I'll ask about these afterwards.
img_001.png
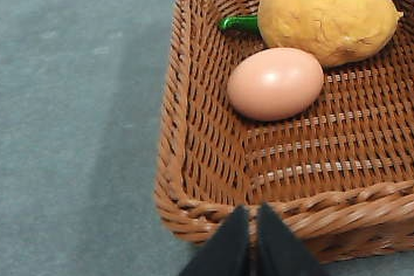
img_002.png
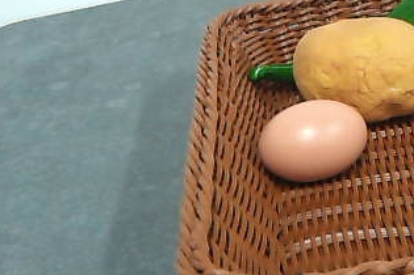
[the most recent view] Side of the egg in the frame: right.
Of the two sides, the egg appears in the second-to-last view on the right.
